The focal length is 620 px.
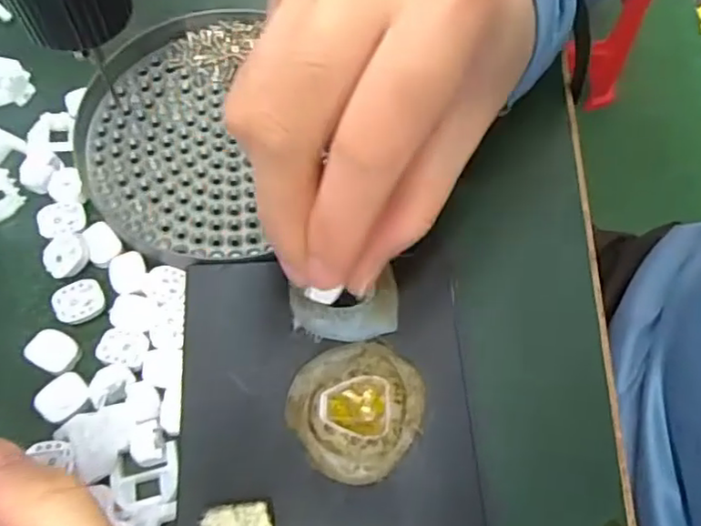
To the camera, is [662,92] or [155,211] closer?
[155,211]

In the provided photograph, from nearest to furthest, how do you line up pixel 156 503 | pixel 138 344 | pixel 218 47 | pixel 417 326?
pixel 156 503 < pixel 138 344 < pixel 218 47 < pixel 417 326

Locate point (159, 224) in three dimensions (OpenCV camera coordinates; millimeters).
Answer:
(-71, -14, 231)

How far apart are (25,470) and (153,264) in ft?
0.289

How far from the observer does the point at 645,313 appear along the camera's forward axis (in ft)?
1.185

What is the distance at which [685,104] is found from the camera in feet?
3.988

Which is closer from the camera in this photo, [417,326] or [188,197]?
[188,197]

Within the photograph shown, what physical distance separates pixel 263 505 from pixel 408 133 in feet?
0.363

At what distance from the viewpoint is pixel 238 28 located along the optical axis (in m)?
0.262

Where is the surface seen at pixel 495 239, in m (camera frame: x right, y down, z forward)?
(0.070, -0.011, 0.301)

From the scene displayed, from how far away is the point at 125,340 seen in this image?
8.46 inches

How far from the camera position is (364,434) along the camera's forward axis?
0.602 feet

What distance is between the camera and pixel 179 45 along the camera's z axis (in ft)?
0.865

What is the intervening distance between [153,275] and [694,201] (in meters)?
1.263

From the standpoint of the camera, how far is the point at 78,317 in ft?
0.716

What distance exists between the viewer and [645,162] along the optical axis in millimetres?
1240

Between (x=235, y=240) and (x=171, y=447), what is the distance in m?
0.075

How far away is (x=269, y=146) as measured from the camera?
15.3 centimetres

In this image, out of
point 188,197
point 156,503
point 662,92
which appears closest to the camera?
point 156,503

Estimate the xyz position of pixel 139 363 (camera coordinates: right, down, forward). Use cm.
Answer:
(-7.2, 3.4, 21.2)

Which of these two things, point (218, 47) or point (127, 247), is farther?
point (218, 47)

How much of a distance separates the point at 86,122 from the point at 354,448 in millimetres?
168

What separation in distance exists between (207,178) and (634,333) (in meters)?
0.258
